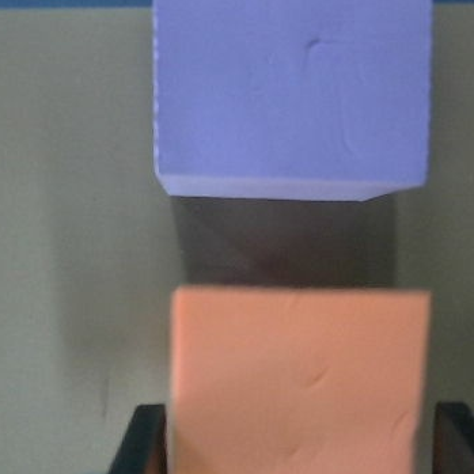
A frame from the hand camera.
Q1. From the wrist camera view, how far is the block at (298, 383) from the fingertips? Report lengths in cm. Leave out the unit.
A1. 2.2

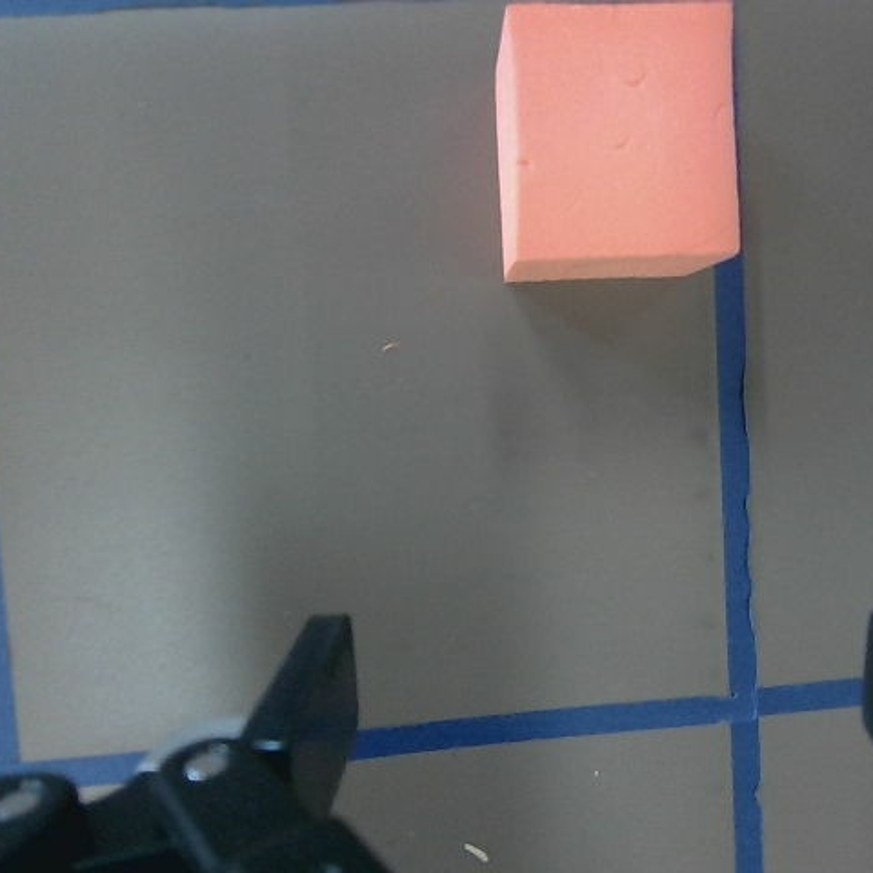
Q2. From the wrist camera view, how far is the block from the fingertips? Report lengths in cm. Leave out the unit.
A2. 13.9

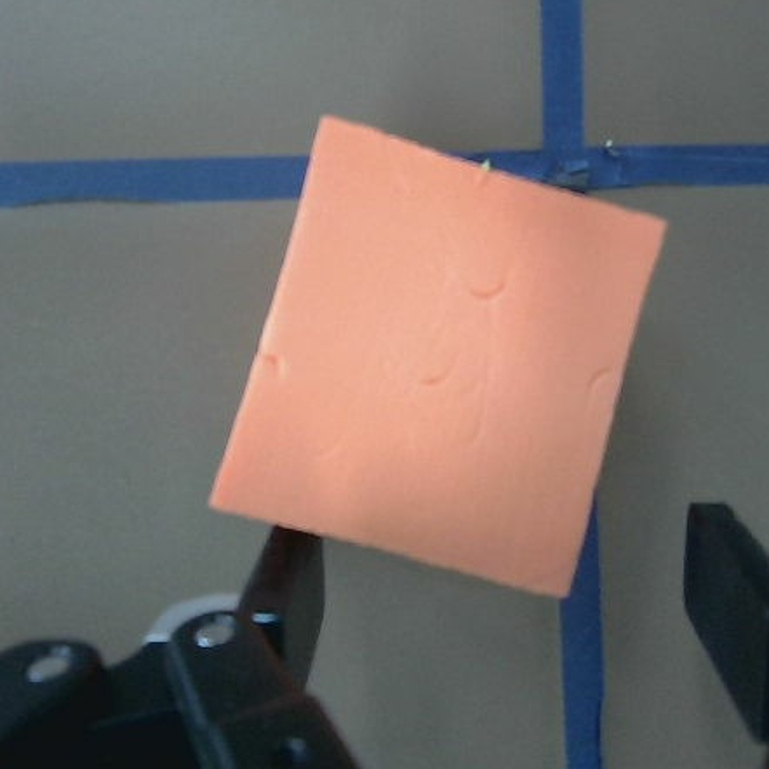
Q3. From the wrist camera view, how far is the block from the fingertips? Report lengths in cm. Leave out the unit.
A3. 4.4

